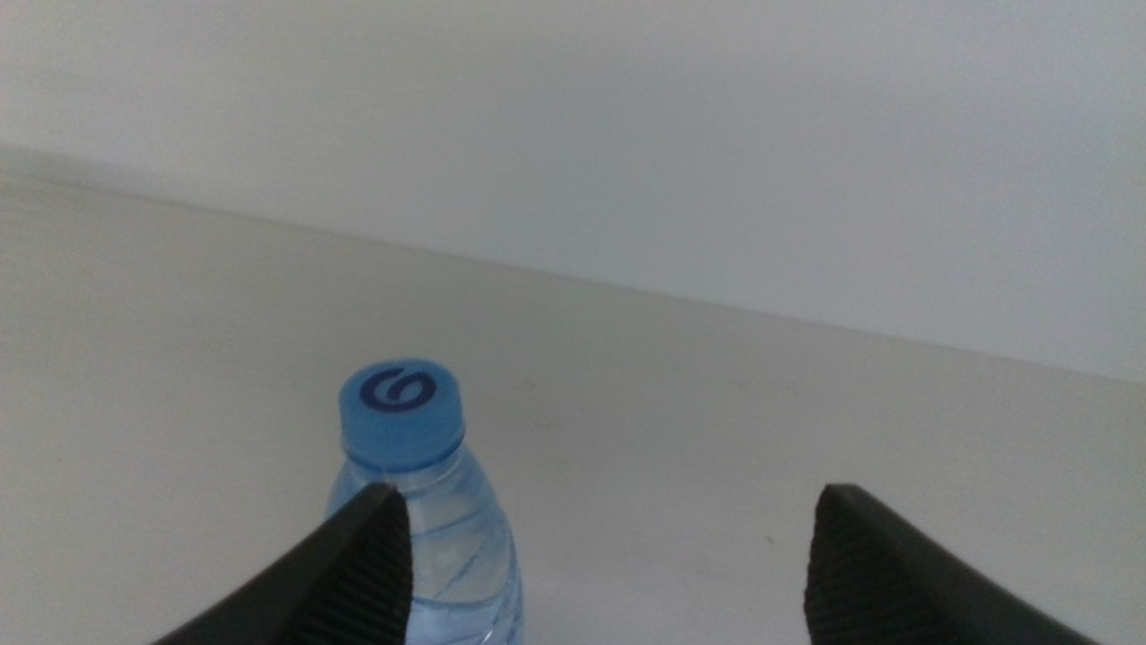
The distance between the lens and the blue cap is 21.4cm.
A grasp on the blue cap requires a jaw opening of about 3.1cm.
